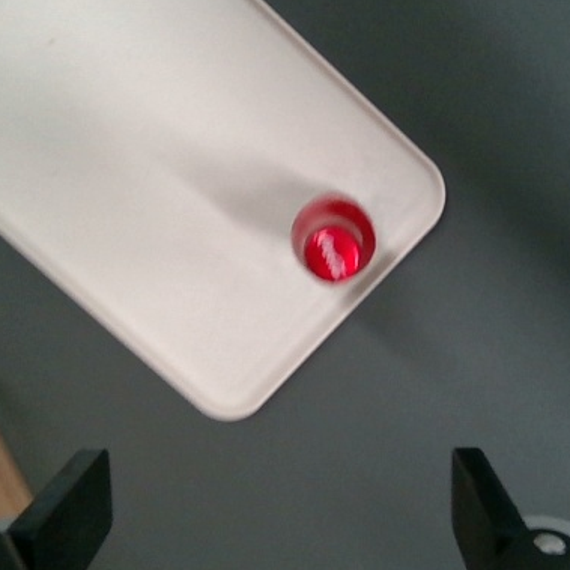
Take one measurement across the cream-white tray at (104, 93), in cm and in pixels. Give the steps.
True size ≈ 27.1 cm
Edges: (45, 273), (274, 14)
Size in pixels = √((274 − 45)² + (273 − 14)²) = 346 px
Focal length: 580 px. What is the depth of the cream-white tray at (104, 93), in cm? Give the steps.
Depth = focal length × true size ÷ size in pixels = 580 × 27.1 ÷ 346 = 45.4 cm
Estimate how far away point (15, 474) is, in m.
0.487
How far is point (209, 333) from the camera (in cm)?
47.0
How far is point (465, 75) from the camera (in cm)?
43.8
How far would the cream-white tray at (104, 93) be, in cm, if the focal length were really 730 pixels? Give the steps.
Depth = focal length × true size ÷ size in pixels = 730 × 27.1 ÷ 346 = 57.2 cm
